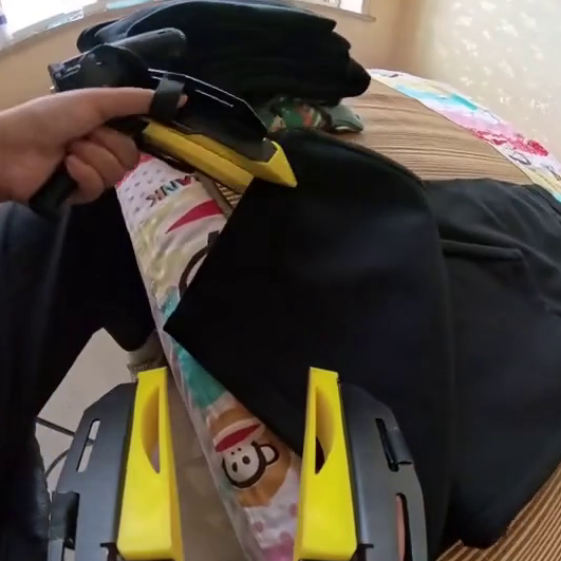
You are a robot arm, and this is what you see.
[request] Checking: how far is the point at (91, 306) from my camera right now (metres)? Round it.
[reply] 0.42 m
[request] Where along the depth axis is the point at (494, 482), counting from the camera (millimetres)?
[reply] 194 mm
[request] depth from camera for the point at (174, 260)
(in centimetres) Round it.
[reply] 35 cm
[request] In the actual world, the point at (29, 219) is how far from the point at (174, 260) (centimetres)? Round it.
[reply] 27 cm
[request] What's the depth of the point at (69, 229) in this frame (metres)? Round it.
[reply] 0.40 m
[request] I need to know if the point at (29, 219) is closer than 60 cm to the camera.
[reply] yes
